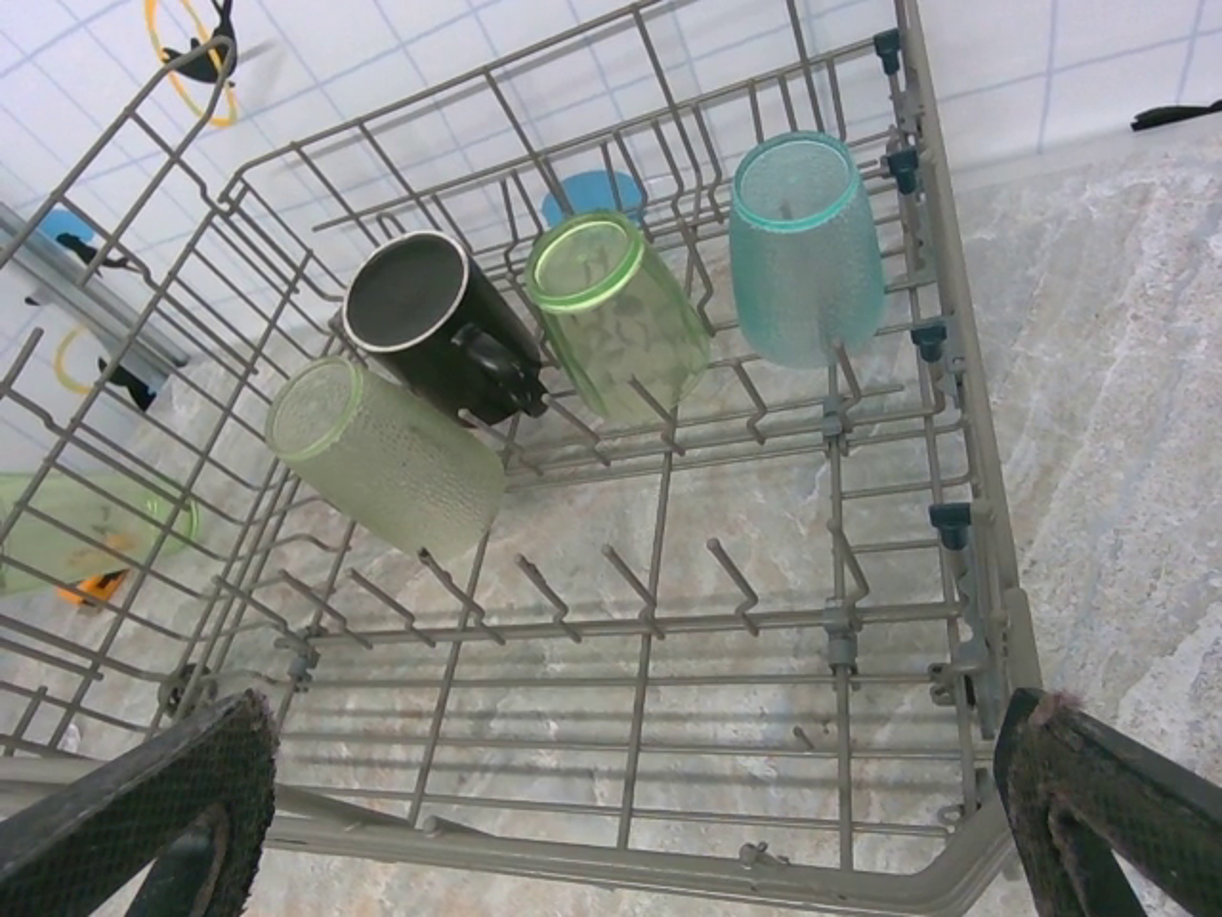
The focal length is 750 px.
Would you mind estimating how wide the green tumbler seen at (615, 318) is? 7.4cm
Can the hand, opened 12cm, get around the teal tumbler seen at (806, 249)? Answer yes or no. yes
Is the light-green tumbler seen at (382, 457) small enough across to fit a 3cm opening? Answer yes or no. no
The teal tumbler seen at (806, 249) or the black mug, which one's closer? the teal tumbler
